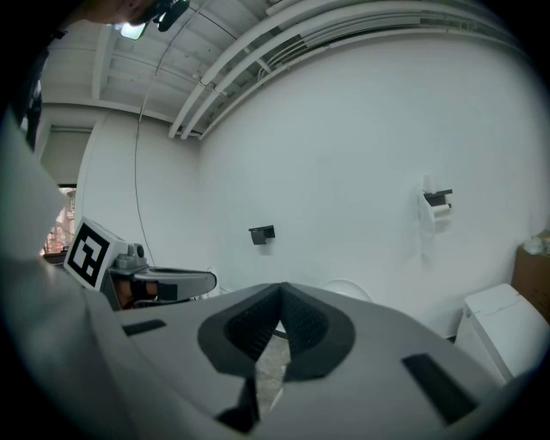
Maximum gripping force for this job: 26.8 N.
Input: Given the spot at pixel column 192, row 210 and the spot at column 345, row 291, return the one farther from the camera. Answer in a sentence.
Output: Between the spot at column 345, row 291 and the spot at pixel column 192, row 210, the one that lies farther from the camera is the spot at pixel column 192, row 210.
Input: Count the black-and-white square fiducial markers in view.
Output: One
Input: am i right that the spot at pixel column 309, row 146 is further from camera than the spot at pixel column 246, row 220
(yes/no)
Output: No.
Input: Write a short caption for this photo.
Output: Gripper's fisheye view of a white-walled room
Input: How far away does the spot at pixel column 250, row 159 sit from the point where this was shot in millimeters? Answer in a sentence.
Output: The camera is separated from the spot at pixel column 250, row 159 by 1127 millimeters.
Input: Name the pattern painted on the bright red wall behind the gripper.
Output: The wall is plain white, not red.
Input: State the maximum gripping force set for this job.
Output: The maximum gripping force is 26.8 N.
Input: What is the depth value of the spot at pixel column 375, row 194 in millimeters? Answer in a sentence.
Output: From the viewpoint of this photo, the spot at pixel column 375, row 194 is 630 millimeters away.
